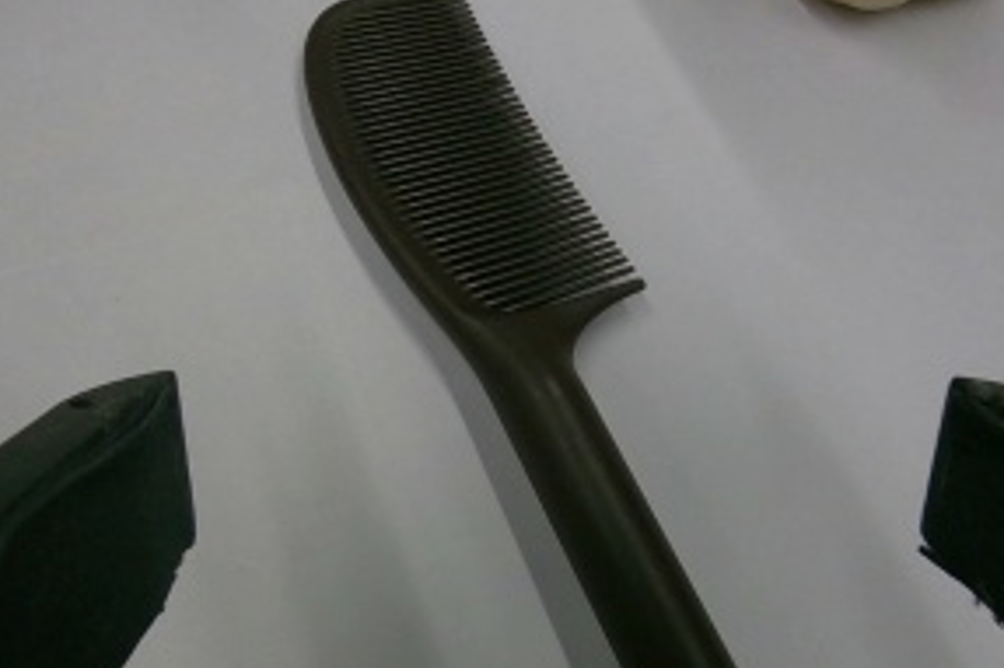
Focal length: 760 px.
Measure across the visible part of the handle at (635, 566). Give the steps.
Real span ≈ 1.8 cm
Edges: (586, 593), (669, 549)
Apparent span = sqrt((669 - 586)^2 + (593 - 549)^2) = 94 px
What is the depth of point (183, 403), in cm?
15.6
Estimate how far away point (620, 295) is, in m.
0.170
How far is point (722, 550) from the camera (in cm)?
15.8
